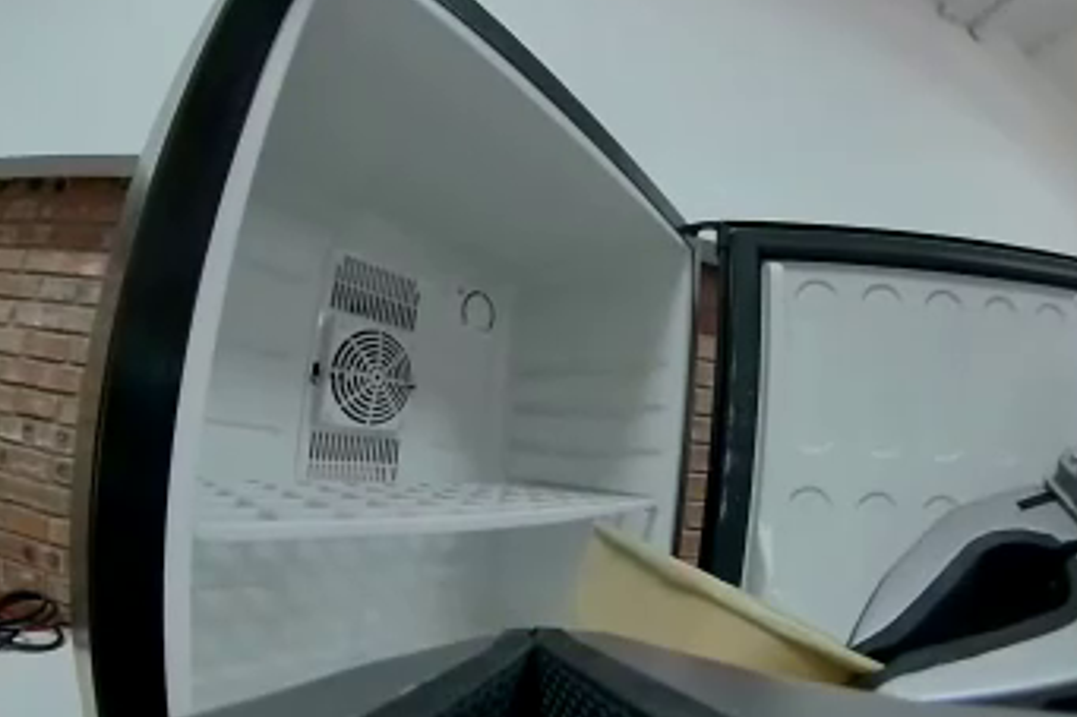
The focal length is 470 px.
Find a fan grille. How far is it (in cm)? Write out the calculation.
Location: (367, 371)
Endpoints: (371, 330), (371, 424)
Apparent size = 424 - 330 = 94 px
Physical size ≈ 8.0 cm
Depth = focal length · physical size / apparent size = 470 · 8.0 / 94 = 40.0 cm
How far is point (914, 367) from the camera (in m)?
0.337
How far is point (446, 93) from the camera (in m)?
0.234
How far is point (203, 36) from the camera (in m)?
0.124
